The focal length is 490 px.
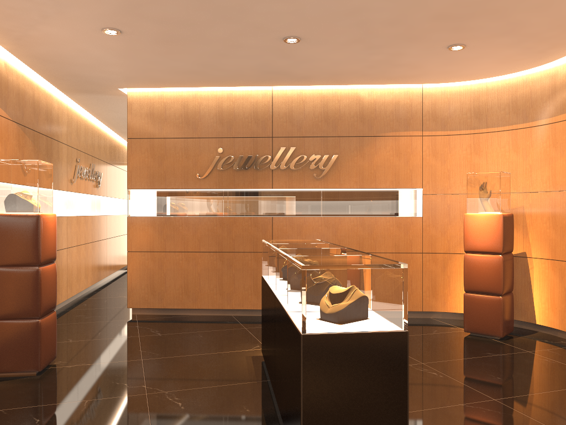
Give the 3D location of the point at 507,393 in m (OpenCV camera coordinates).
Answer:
(1.87, 1.51, 4.09)

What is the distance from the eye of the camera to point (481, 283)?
5.91 meters

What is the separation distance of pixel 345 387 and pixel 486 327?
3.84 m

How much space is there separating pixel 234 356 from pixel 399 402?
2721mm

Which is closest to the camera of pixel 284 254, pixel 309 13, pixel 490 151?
pixel 284 254

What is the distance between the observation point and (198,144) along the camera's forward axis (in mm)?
7159

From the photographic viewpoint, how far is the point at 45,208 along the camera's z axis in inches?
187

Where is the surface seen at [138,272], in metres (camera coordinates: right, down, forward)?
(-2.13, 0.88, 7.21)

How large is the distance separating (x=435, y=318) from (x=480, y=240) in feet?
5.24

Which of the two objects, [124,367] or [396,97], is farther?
[396,97]

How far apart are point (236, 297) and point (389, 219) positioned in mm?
2466

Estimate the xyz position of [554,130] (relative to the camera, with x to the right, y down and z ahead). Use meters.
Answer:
(3.29, -0.99, 5.96)

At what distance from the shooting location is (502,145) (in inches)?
258

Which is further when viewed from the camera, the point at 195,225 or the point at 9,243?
the point at 195,225

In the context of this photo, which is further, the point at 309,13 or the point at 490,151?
the point at 490,151

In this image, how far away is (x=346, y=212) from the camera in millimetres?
7043

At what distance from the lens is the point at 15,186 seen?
14.9 feet

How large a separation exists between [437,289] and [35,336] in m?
5.09

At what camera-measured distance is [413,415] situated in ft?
12.0

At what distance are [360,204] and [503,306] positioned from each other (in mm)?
2292

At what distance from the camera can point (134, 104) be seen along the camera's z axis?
7.22 m

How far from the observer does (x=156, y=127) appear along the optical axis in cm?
719

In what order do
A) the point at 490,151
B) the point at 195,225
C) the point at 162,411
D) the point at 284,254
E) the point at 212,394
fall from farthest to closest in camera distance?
1. the point at 195,225
2. the point at 490,151
3. the point at 212,394
4. the point at 162,411
5. the point at 284,254
